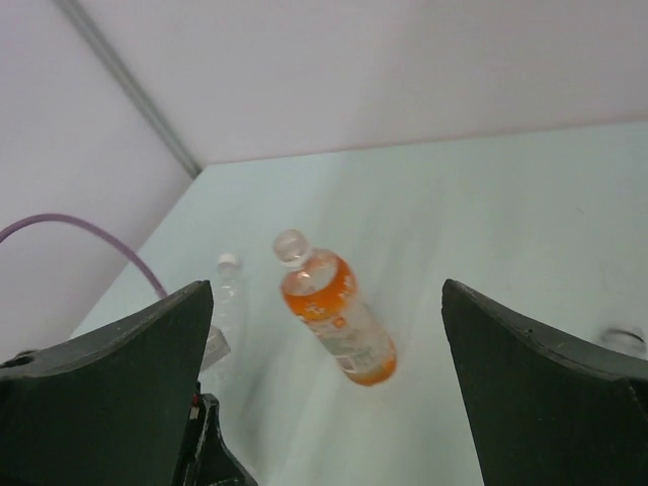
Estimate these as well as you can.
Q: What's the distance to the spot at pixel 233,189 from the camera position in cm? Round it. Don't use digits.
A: eighty-six centimetres
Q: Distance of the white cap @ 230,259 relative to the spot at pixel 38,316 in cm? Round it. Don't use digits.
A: forty centimetres
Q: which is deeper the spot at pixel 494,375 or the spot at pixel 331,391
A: the spot at pixel 331,391
